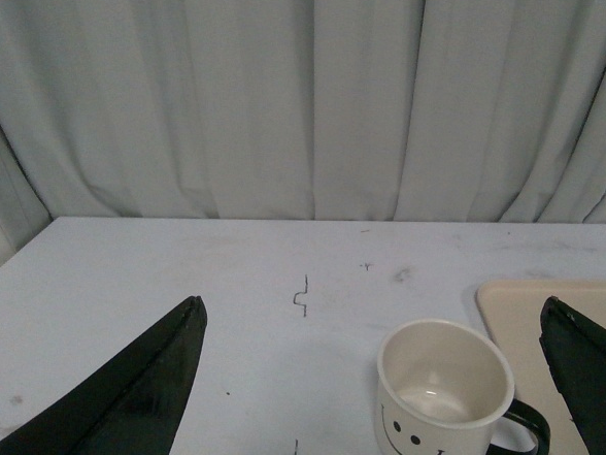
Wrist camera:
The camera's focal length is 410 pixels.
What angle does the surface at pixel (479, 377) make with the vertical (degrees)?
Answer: 1
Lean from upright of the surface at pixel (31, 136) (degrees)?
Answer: 8
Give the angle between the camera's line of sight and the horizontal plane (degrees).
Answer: 33
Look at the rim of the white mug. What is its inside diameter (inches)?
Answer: 3
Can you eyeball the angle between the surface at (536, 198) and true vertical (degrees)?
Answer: 13
